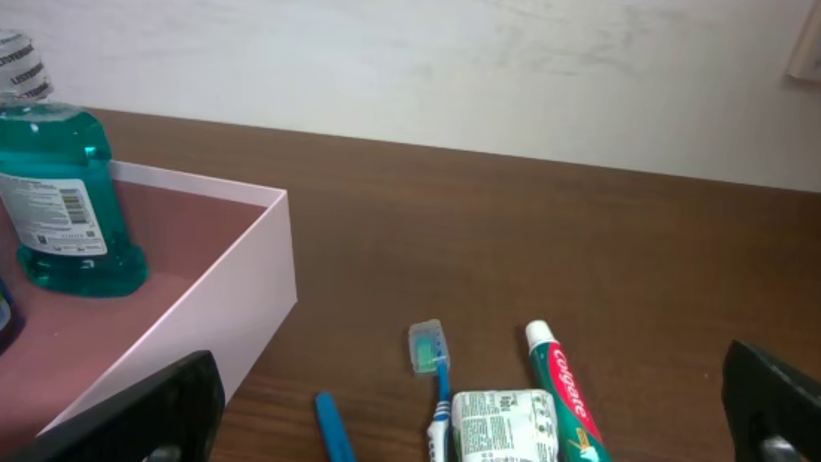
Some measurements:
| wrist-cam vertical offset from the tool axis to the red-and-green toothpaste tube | Down 5.9in. |
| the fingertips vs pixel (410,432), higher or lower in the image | Higher. |
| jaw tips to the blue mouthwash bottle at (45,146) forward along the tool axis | 7.5in. |
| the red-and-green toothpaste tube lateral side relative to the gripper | Right. |
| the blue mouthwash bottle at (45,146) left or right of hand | Left. |
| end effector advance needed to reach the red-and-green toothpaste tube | 4.3in. |
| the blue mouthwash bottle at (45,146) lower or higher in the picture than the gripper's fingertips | Higher. |
